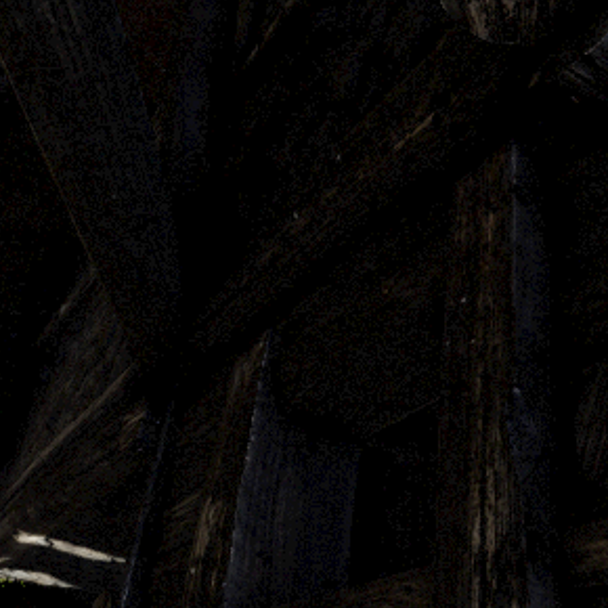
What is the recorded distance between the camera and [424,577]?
1.51 m

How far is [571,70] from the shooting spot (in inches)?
60.1

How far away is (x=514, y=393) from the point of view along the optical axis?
1411mm

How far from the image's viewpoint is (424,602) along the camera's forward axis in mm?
1475

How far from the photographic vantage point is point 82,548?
5.75 metres

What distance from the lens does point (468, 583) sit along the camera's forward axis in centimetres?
131

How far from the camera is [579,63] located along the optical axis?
59.7 inches
